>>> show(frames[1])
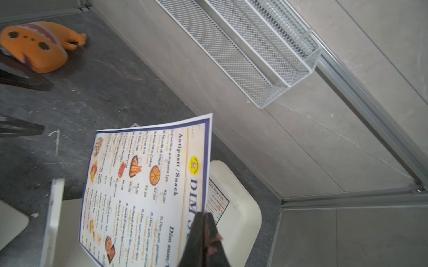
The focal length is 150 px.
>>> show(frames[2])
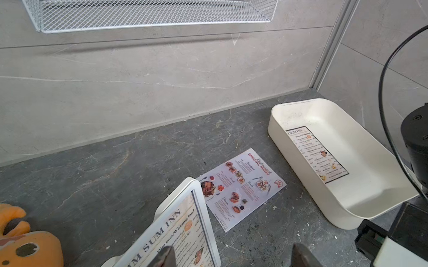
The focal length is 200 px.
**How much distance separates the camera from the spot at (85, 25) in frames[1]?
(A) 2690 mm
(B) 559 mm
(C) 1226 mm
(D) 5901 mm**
(B) 559 mm

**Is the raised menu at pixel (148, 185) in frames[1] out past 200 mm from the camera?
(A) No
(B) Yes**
(A) No

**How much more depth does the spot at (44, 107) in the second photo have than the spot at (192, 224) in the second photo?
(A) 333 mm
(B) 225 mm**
(B) 225 mm

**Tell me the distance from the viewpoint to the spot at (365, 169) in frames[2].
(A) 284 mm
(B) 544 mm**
(B) 544 mm

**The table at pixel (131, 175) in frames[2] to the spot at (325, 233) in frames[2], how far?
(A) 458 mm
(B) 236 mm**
(A) 458 mm

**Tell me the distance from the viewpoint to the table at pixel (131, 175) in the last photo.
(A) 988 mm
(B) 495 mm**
(B) 495 mm

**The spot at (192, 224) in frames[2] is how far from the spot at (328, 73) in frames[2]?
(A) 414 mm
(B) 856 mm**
(B) 856 mm

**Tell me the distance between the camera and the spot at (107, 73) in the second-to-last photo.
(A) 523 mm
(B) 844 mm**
(A) 523 mm

